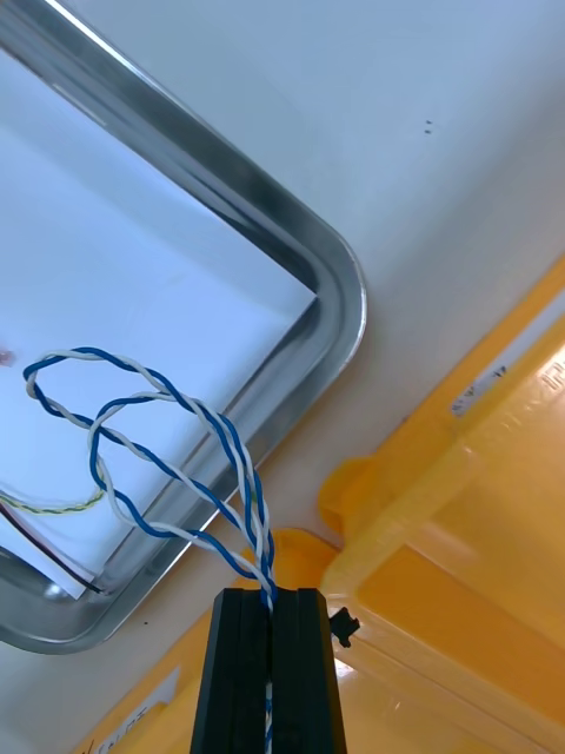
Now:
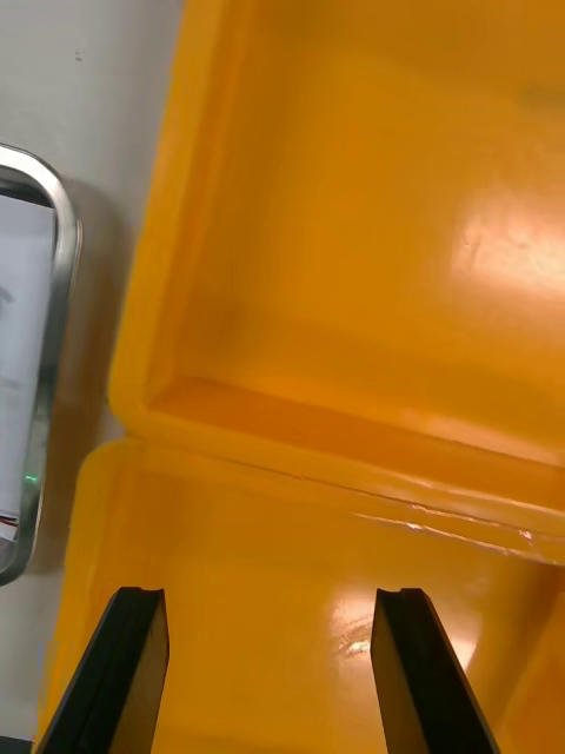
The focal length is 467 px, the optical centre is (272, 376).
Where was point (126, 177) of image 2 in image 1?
[403, 286]
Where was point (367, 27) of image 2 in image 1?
out of view
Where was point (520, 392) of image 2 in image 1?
out of view
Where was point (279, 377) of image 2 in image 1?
[438, 541]
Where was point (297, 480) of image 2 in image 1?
[458, 700]
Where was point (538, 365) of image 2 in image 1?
out of view
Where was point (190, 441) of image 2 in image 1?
[380, 639]
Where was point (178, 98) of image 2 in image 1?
out of view
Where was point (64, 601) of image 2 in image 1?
[153, 733]
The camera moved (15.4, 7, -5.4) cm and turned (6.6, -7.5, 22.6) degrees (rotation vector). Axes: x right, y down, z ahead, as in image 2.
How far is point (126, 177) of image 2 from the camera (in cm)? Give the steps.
In image 1: (403, 286)
Lens distortion: small
Corrected for the turn = (403, 286) rotated by (-6.6, 7.5, -22.6) degrees = (431, 281)
Parallax in x = 431 - 126 = 305 px
Pixels from centre = 431 - 272 = 159 px
Depth = (focal length * move right - pixels from centre * move ahead) / parallax = (467 * 15.4 - 159 * (-5.4)) / 305 = (7191.8 - (-858.6)) / 305 = 8050.4 / 305 = 26.4 cm
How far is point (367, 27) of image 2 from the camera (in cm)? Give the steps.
In image 1: out of view, so can't triangulate
Estimated depth: about 24.5 cm
